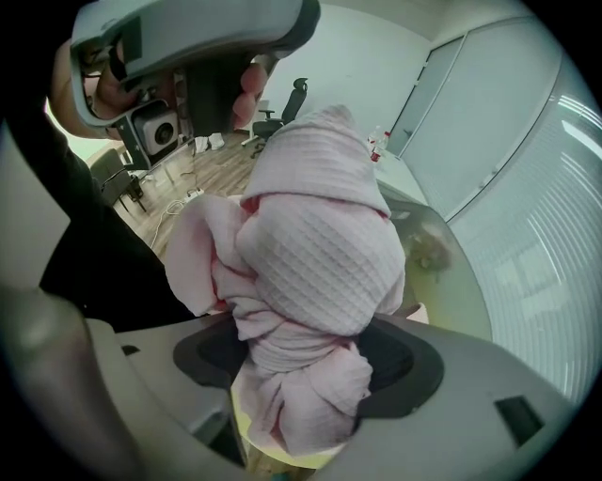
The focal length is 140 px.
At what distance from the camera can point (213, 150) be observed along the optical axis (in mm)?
1879

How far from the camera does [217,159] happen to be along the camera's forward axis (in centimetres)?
176.2

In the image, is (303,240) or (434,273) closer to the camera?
(303,240)

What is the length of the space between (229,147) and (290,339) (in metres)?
2.791

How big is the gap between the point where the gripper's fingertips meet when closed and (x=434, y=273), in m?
0.445

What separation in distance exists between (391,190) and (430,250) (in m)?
0.552

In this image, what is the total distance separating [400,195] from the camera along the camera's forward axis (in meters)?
0.746

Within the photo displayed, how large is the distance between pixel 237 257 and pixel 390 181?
961 mm

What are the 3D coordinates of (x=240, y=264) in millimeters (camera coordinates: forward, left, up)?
(65, 30, -12)

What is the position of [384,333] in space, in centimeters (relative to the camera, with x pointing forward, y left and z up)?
(5.4, -3.8, -4.3)

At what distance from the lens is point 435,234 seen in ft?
0.990

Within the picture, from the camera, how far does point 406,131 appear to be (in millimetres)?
1178

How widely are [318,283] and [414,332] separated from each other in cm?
5.2

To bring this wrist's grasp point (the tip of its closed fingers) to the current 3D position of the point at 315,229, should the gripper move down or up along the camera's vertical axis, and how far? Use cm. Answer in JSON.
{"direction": "up", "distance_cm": 5.7}

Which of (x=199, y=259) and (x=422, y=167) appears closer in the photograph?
(x=199, y=259)

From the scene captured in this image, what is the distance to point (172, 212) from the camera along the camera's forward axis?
1158mm

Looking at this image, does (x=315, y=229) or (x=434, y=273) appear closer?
(x=315, y=229)

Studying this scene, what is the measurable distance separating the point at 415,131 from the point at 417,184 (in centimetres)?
74.3

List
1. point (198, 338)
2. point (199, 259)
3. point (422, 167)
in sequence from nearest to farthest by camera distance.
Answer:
point (198, 338), point (199, 259), point (422, 167)

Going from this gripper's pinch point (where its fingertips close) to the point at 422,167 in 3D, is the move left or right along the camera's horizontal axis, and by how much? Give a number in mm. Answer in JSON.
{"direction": "right", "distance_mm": 963}

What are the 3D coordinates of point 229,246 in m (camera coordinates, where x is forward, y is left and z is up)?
(0.064, 0.036, -0.003)

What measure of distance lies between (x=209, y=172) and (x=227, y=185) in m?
0.431

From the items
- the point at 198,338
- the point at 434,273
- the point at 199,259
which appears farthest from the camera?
the point at 434,273

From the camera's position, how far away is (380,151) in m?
0.713

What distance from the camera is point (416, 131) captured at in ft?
3.239

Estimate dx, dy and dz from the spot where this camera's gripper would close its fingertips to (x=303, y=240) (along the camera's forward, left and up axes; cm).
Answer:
(-5.6, -0.7, 5.3)

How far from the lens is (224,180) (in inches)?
60.58
